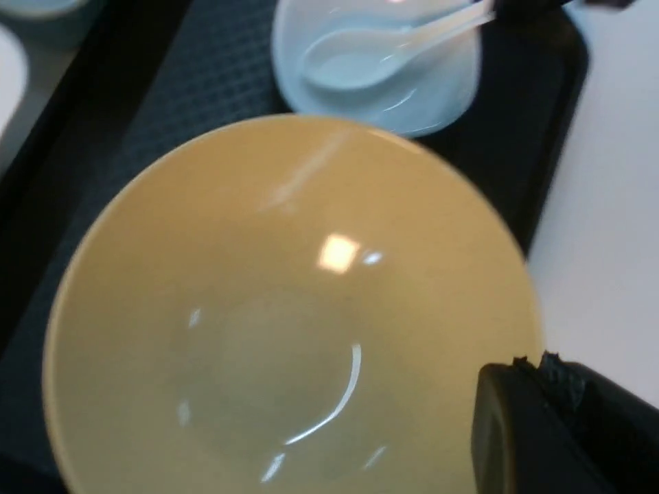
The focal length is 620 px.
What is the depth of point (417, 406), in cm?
32.3
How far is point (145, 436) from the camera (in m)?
0.299
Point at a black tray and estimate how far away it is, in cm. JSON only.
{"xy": [187, 75], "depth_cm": 41.1}
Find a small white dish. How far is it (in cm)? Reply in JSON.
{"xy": [441, 88], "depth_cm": 40.8}
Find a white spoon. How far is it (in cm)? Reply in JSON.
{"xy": [351, 62], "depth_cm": 41.3}
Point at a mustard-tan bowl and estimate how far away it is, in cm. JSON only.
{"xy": [269, 309], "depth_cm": 36.6}
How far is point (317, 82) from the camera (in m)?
0.400
